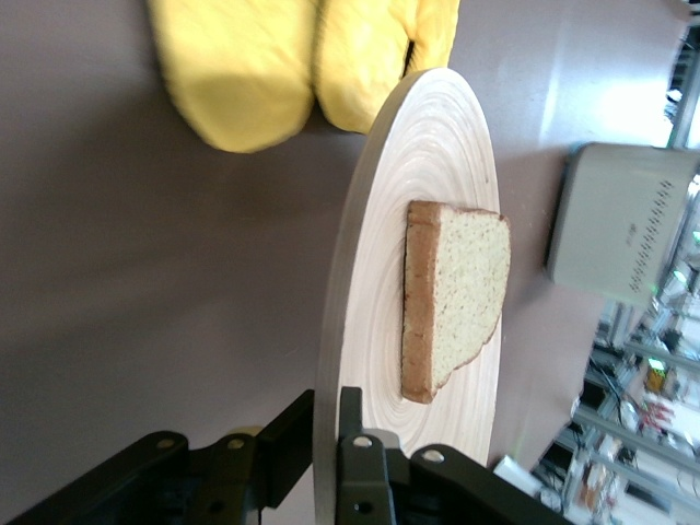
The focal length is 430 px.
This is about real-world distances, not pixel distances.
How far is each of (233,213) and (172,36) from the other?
0.324 feet

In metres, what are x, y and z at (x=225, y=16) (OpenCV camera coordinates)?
(-0.062, -0.121, 0.204)

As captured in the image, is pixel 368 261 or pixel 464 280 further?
pixel 464 280

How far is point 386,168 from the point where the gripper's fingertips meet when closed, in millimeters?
110

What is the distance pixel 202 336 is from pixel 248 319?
0.110ft

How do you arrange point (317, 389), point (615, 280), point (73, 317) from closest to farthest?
point (317, 389)
point (73, 317)
point (615, 280)

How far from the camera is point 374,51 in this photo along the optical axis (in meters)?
0.266

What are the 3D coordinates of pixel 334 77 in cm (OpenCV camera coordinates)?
(-1.1, -11.3, 25.1)

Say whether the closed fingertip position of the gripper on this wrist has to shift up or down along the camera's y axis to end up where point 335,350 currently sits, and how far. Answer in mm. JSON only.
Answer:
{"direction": "up", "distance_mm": 37}

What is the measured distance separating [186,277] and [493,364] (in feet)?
0.790

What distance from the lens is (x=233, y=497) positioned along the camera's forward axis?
90mm

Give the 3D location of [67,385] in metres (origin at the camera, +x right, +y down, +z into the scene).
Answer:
(-0.146, 0.060, 0.214)

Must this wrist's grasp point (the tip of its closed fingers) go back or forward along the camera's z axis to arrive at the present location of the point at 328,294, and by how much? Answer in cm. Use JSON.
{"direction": "back", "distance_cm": 2.9}

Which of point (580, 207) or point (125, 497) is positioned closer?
point (125, 497)

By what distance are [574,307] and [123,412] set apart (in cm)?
97.4

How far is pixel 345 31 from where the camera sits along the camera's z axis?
244mm

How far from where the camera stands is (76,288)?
0.205 meters

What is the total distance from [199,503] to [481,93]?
1.448ft

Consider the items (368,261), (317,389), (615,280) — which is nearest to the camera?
(317,389)

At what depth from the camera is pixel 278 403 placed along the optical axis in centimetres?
33.1

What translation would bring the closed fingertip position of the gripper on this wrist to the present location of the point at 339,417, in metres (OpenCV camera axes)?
(0.006, -0.013, -0.027)

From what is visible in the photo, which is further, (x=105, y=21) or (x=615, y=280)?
(x=615, y=280)

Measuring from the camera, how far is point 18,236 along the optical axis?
0.183 meters

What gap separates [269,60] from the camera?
0.227 metres

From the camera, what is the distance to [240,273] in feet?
0.896

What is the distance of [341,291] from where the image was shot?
0.133 meters
